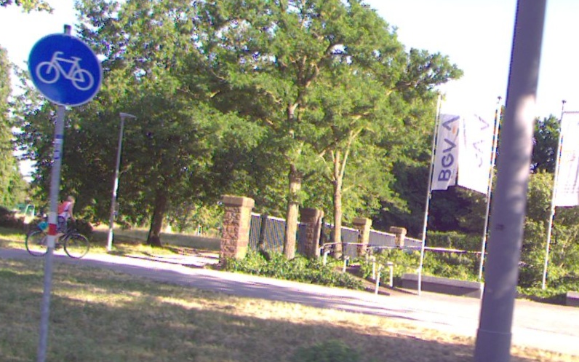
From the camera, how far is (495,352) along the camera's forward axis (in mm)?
7632

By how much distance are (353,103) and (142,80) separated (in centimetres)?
1114

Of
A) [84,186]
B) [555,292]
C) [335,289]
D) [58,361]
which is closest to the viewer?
[58,361]

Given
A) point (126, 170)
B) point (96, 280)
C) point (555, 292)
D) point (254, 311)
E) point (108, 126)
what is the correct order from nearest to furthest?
point (254, 311)
point (96, 280)
point (555, 292)
point (108, 126)
point (126, 170)

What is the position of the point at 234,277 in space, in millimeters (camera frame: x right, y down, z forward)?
(-1500, 2649, 20987)

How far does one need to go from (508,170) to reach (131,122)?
21.6 m

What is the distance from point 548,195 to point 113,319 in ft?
59.8

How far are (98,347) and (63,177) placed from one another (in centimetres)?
2397

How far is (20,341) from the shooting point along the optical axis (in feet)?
27.2

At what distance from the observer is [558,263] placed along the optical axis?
78.7 feet

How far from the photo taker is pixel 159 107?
2525 centimetres

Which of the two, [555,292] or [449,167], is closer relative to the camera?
[555,292]

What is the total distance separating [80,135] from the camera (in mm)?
29197

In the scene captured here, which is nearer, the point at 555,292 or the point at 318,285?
the point at 318,285

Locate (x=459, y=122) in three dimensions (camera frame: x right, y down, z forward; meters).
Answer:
(5.88, -2.02, 24.69)

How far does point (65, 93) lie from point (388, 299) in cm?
1223

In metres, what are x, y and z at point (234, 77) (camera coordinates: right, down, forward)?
(-1.35, -2.60, 20.27)

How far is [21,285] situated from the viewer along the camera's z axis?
14.0 m

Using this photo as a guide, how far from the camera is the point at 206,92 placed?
22164 millimetres

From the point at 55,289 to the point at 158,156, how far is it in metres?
16.6

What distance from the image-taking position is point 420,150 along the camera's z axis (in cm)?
4889

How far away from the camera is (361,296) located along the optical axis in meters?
18.1

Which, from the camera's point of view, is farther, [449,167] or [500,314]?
[449,167]
